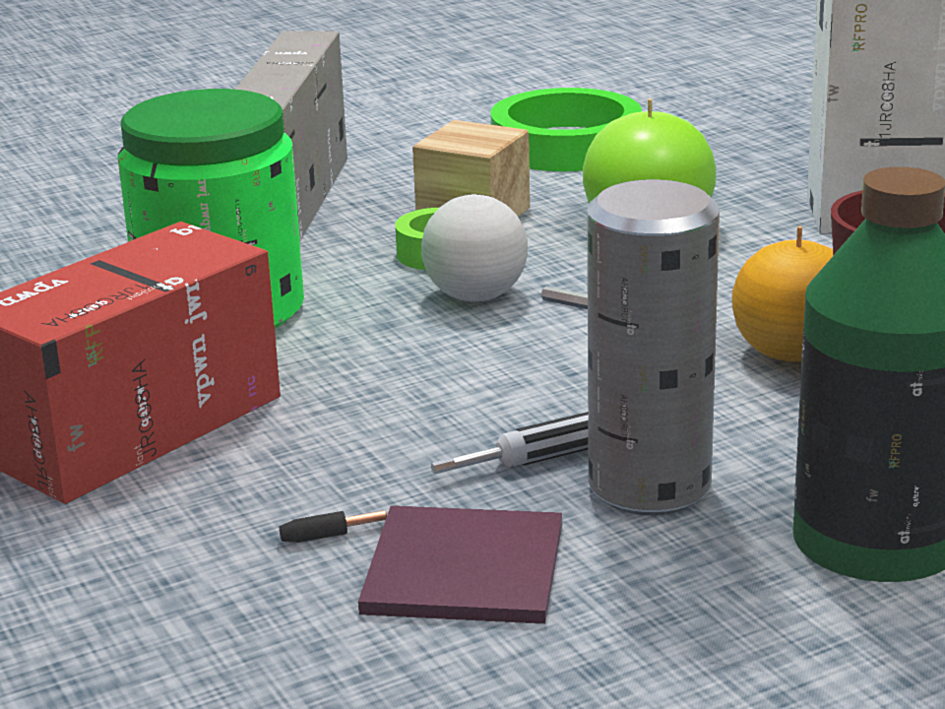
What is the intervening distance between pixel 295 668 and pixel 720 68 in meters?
0.774

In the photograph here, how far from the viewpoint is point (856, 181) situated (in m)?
1.026

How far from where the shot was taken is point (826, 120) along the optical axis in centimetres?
101.1

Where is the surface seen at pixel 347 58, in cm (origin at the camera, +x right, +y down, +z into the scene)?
(-9.5, -22.6, 138.6)

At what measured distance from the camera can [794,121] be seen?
122.1cm

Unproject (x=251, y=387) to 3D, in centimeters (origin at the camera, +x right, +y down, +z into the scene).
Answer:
(-10.5, 1.6, 85.9)

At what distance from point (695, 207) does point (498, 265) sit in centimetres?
23.4

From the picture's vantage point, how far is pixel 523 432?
805mm

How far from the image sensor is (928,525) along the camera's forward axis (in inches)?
27.83

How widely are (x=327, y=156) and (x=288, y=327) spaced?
20.1 centimetres

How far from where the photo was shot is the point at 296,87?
3.408 feet

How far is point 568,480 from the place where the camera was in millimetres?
797

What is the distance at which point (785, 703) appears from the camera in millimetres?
648

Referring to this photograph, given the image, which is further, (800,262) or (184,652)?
(800,262)

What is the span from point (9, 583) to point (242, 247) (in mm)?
198

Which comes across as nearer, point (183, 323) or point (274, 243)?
point (183, 323)

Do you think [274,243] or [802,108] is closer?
[274,243]
